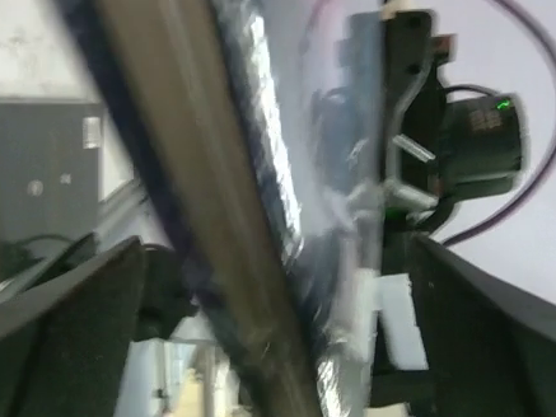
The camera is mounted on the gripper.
What depth does the camera see the point at (x=467, y=294) at?
Answer:
10.1 cm
In this picture, how far from the camera is the point at (x=513, y=263)?
Answer:
83.4 cm
how far away is the point at (x=439, y=43) from the camera in this shot
Answer:
25.4 cm
Compute the depth of the point at (x=449, y=303) in camera coordinates.
Answer:
11.2 cm
checking depth order, the point at (x=538, y=237) or the point at (x=479, y=352) nearer the camera?
Answer:
The point at (x=479, y=352)
How far does the point at (x=510, y=322) lie from the point of view of this shot?
Answer:
8.4 cm
distance the point at (x=467, y=294) and the point at (x=510, y=322)
Answer:
1.7 cm
